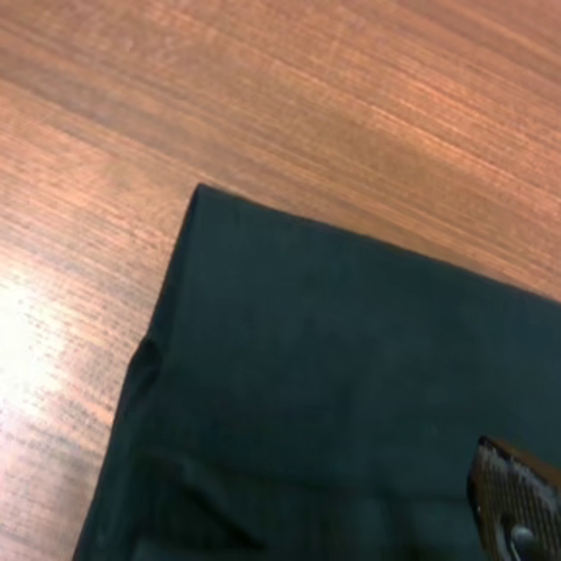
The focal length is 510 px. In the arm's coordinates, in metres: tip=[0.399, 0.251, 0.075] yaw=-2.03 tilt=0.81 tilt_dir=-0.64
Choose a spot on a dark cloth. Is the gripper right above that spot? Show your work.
Dark cloth: at (334, 360)
Going straight down, the gripper lands at: (179, 458)
Error right in the picture ≈ 0.061 m
Error up in the picture ≈ 0.038 m
Picture right, in the arm's axes = (cos(yaw), sin(yaw)) = (cos(-2.03), sin(-2.03)) = (-0.443, -0.896)
Picture up, in the arm's axes = (-sin(yaw), cos(yaw)) = (0.896, -0.443)
Move = error right × picture right + error up × picture up = 0.061 × (-0.443, -0.896) + 0.038 × (0.896, -0.443) = (0.007, -0.071) m
New position = tip + move = (0.399, 0.251) + (0.007, -0.071) = (0.406, 0.180) m
Length of the move = √(0.007² + (-0.071)²) = 0.071 m
Lined up (within 0.02 m)? 0.071 ≥ 0.02, so no
